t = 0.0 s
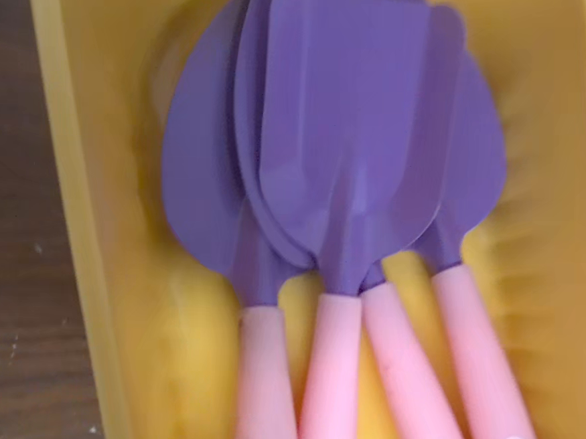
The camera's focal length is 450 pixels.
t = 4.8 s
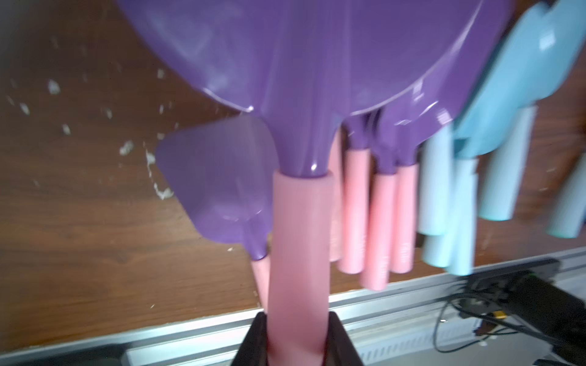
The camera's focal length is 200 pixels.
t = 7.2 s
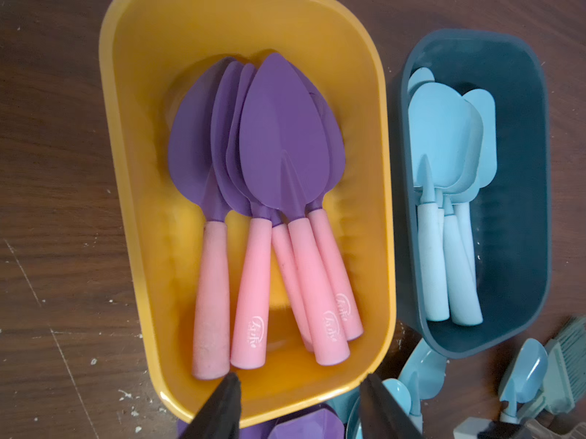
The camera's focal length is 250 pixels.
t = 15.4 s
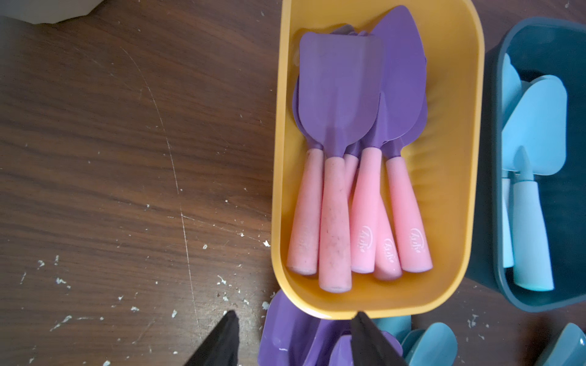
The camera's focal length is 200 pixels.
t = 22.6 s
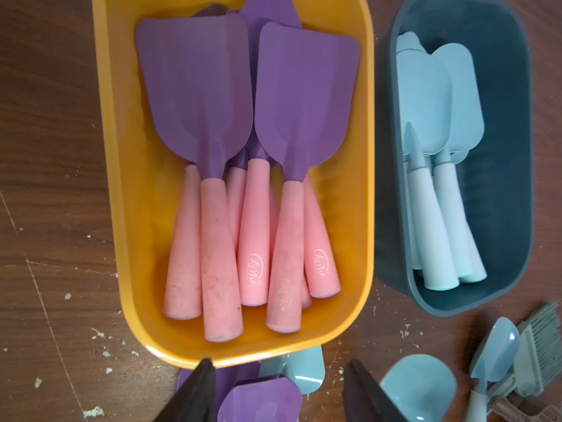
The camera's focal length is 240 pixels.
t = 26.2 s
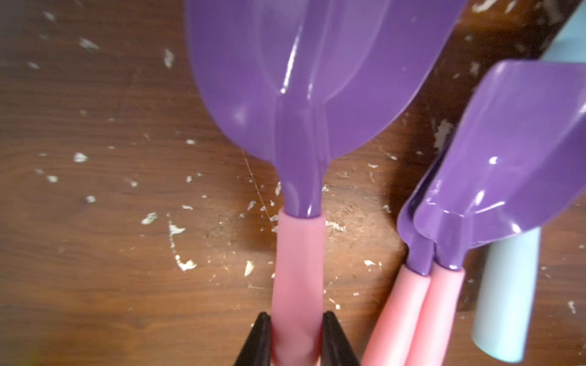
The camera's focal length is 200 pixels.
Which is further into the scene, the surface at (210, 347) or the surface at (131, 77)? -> the surface at (210, 347)
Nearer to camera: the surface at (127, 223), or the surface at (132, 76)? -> the surface at (132, 76)
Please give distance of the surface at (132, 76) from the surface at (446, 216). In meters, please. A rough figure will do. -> 0.18 m
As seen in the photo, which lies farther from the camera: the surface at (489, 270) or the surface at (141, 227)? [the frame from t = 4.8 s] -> the surface at (489, 270)
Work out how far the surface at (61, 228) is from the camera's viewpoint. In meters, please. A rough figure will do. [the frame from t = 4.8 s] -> 0.14 m
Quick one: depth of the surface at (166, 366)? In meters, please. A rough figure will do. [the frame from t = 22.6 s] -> 0.19 m
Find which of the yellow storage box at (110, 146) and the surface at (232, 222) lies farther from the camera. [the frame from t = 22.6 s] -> the surface at (232, 222)
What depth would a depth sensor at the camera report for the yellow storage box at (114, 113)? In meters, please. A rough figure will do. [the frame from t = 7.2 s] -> 0.13 m
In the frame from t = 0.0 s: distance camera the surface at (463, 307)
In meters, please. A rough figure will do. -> 0.18 m
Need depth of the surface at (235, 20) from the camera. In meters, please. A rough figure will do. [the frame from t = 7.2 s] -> 0.16 m
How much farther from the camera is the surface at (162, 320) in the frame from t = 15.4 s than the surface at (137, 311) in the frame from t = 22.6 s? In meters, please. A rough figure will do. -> 0.06 m
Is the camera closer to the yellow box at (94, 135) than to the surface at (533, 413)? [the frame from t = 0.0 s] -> yes
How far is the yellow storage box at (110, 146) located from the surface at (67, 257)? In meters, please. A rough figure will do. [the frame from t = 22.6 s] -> 0.11 m
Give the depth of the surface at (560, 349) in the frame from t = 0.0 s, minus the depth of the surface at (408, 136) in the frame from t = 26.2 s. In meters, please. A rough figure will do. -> 0.05 m
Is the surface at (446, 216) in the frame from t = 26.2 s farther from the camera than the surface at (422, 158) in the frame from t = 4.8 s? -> no
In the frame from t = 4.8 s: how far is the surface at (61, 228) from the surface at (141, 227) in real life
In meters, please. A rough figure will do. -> 0.05 m
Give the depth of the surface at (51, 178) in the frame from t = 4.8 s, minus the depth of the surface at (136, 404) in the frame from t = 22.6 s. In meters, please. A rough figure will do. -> -0.06 m
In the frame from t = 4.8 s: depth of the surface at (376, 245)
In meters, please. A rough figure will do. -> 0.18 m
